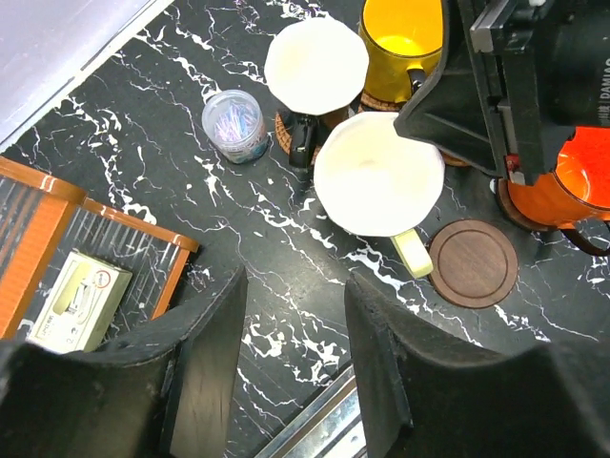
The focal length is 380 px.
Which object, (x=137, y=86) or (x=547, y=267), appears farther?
(x=137, y=86)

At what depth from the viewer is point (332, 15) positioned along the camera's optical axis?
44.2cm

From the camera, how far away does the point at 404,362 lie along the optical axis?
0.066 meters

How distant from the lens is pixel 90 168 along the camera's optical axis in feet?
1.394

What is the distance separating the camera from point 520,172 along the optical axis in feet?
0.557

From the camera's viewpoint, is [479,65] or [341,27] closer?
[479,65]

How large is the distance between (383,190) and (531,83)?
13.4 cm

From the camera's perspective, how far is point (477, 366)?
0.042m

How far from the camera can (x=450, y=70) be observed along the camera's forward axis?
0.559ft

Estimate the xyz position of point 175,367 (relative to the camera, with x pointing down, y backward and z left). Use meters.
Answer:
(0.025, -0.069, 0.023)

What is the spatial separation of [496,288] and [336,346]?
0.549 feet

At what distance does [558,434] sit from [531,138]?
5.81 inches

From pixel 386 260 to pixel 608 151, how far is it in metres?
0.227

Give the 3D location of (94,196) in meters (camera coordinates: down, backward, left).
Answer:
(-0.040, -0.418, 0.229)

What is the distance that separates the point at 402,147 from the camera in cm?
24.9

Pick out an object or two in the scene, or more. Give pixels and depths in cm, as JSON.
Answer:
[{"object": "red-orange cup", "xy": [581, 176], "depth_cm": 37.1}, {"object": "small pot", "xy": [234, 123], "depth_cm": 36.6}]

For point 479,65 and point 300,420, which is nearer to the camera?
point 479,65

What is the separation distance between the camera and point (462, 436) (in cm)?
5.0
